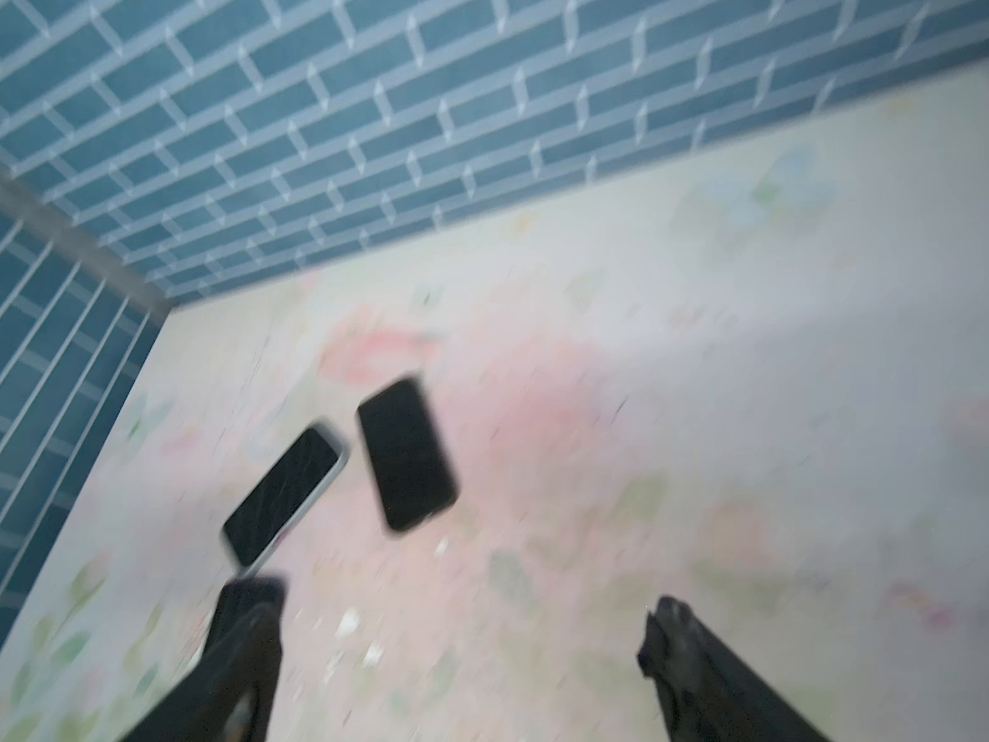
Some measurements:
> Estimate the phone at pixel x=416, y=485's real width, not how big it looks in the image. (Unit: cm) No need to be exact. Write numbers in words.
Seven centimetres.
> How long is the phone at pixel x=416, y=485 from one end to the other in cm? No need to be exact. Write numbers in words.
Fourteen centimetres.
